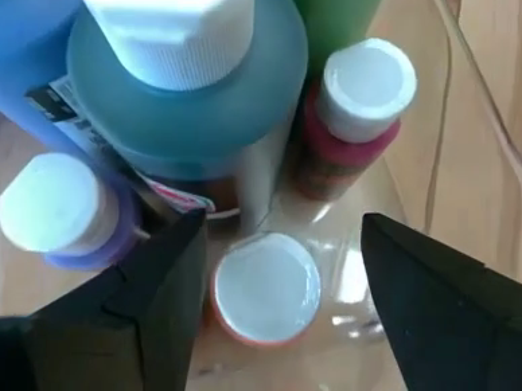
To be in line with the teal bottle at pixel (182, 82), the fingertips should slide 21mm left.
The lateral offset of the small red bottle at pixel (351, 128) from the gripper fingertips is 22mm right.
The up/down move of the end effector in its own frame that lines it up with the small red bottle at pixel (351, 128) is 18mm up.
